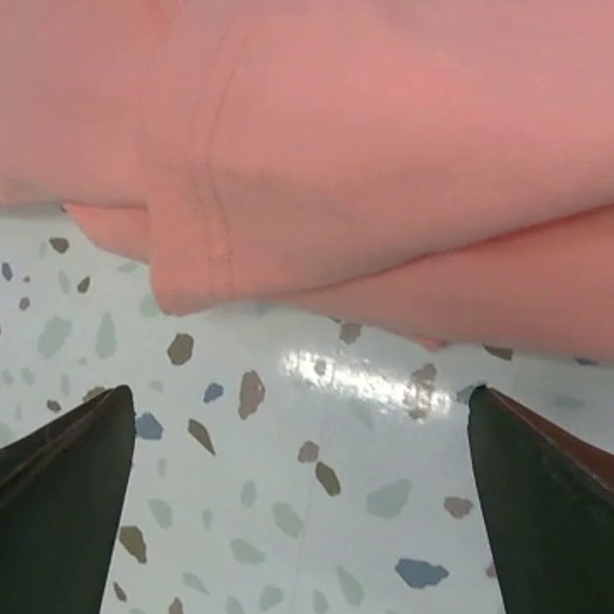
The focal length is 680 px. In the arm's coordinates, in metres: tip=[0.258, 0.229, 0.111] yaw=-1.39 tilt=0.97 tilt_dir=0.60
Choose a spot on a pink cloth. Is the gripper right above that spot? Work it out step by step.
Pink cloth: pixel (541, 127)
Spot straight below the gripper: (446, 372)
Error right in the picture ≈ 0.044 m
Error up in the picture ≈ 0.063 m
Picture right, in the arm's axes = (cos(yaw), sin(yaw)) = (cos(-1.39), sin(-1.39)) = (0.180, -0.984)
Picture up, in the arm's axes = (-sin(yaw), cos(yaw)) = (0.984, 0.180)
Move = error right × picture right + error up × picture up = 0.044 × (0.180, -0.984) + 0.063 × (0.984, 0.180) = (0.070, -0.032) m
New position = tip + move = (0.258, 0.229) + (0.070, -0.032) = (0.328, 0.197) m
Distance to move = √(0.070² + (-0.032)²) = 0.077 m
Lined up (within 0.02 m)? 0.077 ≥ 0.02, so no
